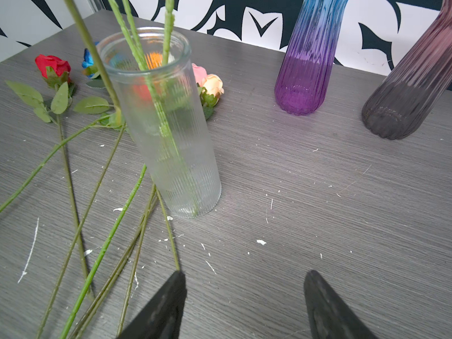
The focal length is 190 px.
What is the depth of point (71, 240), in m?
0.261
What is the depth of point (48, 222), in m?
0.272
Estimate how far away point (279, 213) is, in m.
0.289
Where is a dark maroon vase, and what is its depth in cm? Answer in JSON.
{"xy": [414, 86], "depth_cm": 30.6}
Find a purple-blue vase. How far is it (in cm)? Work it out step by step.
Location: (305, 74)
Opposite edges: (288, 47), (333, 59)
Size in the image = sqrt((333 - 288)^2 + (59 - 47)^2) = 47 px
Real size ≈ 8.2 cm
Distance from the camera = focal length * real size / size in the image = 190 * 8.2 / 47 = 33.1 cm
